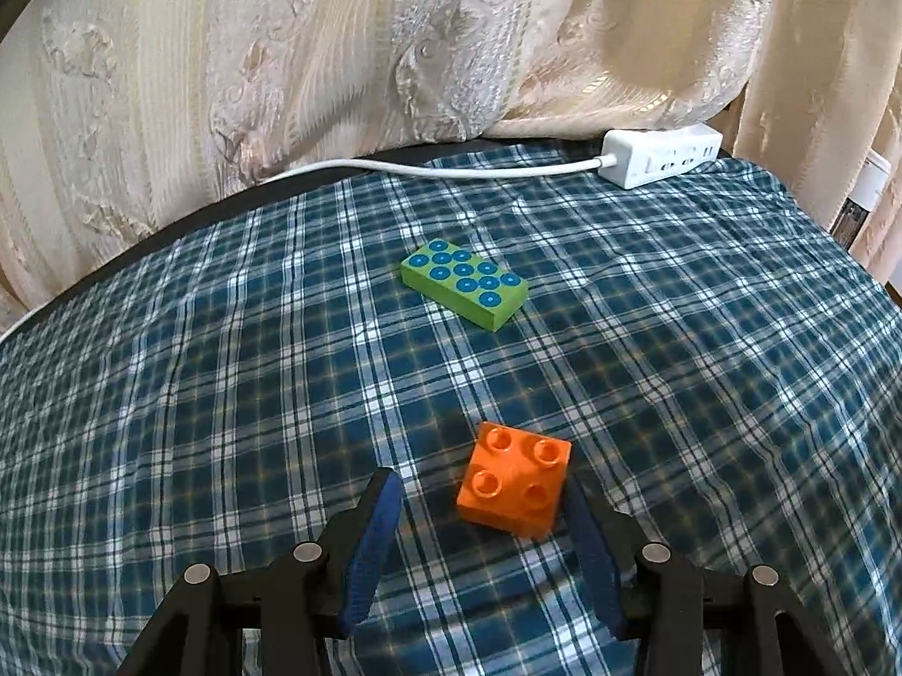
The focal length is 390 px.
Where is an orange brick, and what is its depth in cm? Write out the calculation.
Position in the image: (516, 487)
Edges: (501, 530), (526, 431)
Size in pixels = √((526 − 501)² + (530 − 431)²) = 102 px
Real size ≈ 3.4 cm
Depth = focal length × real size ÷ size in pixels = 390 × 3.4 ÷ 102 = 13.0 cm
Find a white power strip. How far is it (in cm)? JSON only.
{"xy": [662, 156], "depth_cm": 27.0}
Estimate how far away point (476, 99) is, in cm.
24.4
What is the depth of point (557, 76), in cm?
27.2
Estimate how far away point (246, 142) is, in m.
0.240
